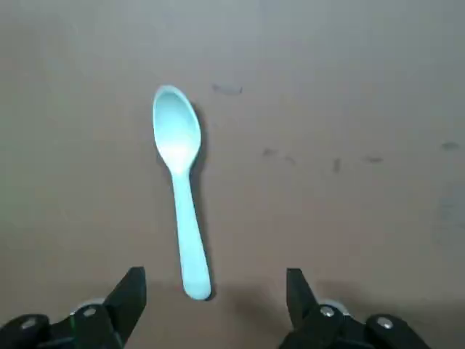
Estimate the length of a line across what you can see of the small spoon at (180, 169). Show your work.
Physical size: about 15.4 cm
Edge pixels: (173, 87), (193, 298)
Apparent size = sqrt((193 - 173)^2 + (298 - 87)^2) = 212 px
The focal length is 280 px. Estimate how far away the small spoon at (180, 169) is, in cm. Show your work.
Depth = focal length * physical size / apparent size = 280 * 15.4 / 212 = 20.3 cm
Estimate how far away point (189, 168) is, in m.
0.191
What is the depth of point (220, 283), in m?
0.210
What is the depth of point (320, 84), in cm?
15.6
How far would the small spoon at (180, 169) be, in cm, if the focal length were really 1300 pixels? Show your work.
Depth = focal length * physical size / apparent size = 1300 * 15.4 / 212 = 94.4 cm
